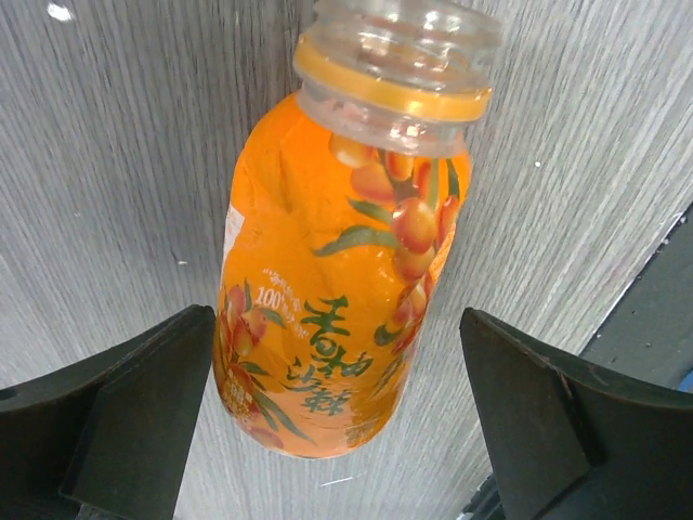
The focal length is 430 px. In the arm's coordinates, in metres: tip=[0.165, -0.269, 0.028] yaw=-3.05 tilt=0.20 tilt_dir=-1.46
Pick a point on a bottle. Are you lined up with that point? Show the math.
Bottle: pixel (350, 184)
Going straight down, the gripper lands at: (337, 314)
Error right in the image ~ 0.002 m
Error up in the image ~ 0.068 m
Image right, in the arm's axes = (cos(yaw), sin(yaw)) = (cos(-3.05), sin(-3.05)) = (-0.996, -0.091)
Image up, in the arm's axes = (-sin(yaw), cos(yaw)) = (0.091, -0.996)
Move = error right * image right + error up * image up = 0.002 * (-0.996, -0.091) + 0.068 * (0.091, -0.996) = (0.004, -0.068) m
New position = tip + move = (0.165, -0.269) + (0.004, -0.068) = (0.169, -0.337) m
Distance to move = sqrt(0.004**2 + (-0.068)**2) = 0.068 m
Lined up (within 0.02 m)? 0.068 >= 0.02, so no
